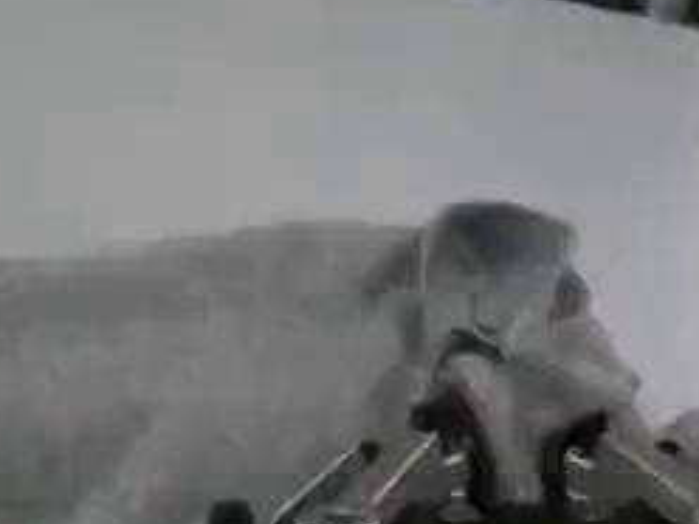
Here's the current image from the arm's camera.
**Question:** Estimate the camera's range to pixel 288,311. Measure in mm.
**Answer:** About 278 mm.

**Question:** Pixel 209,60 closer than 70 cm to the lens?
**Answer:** Yep.

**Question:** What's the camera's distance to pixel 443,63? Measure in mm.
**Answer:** About 499 mm.

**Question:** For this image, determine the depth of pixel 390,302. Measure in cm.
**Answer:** About 28.2 cm.

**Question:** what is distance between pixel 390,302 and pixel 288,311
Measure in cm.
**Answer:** About 3.0 cm.

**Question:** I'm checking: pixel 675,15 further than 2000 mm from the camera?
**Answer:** Nope.

